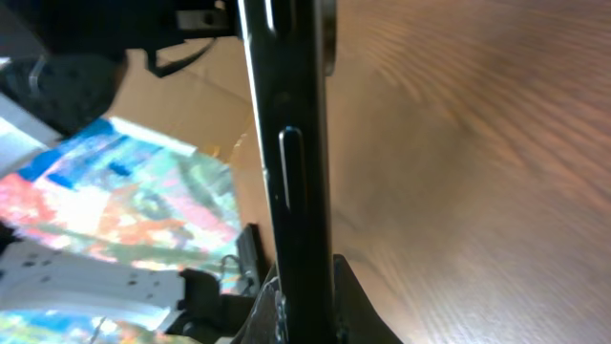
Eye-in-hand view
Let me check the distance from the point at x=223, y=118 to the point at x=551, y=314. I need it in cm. About 83.0 centimetres apart.
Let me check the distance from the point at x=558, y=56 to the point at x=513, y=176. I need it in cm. About 12.3 centimetres apart.
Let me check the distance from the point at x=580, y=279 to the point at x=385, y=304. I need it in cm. About 18.2 centimetres apart.
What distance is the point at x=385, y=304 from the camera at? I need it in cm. Roughly 35.1 centimetres from the viewpoint.
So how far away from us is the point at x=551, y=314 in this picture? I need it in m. It's 0.232 metres away.
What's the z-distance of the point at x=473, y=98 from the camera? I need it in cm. The point at x=473, y=98 sits about 35.0 centimetres away.
